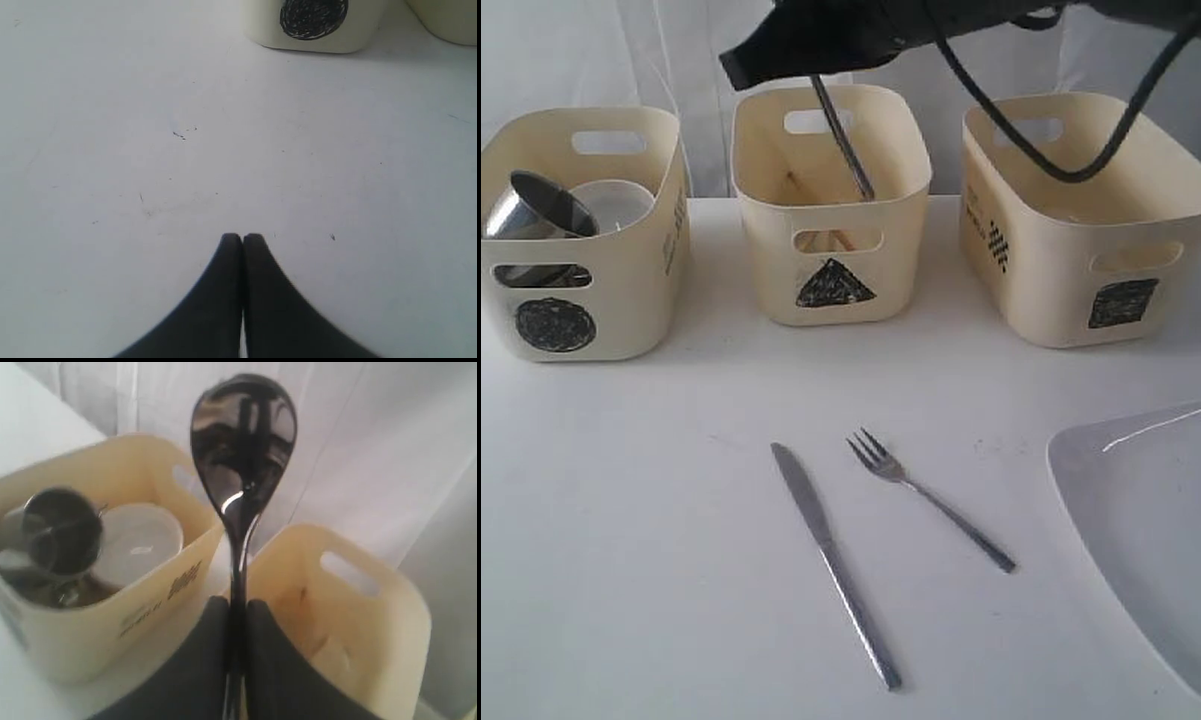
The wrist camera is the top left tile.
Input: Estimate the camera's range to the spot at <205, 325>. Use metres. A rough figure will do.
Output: 0.07 m
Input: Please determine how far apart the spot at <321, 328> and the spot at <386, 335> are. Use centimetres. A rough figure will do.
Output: 12 cm
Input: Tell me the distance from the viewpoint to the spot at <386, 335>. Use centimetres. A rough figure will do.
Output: 17 cm
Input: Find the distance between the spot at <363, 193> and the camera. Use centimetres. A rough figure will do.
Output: 23 cm
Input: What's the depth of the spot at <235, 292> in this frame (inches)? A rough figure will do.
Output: 3 in
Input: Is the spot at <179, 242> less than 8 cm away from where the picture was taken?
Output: no
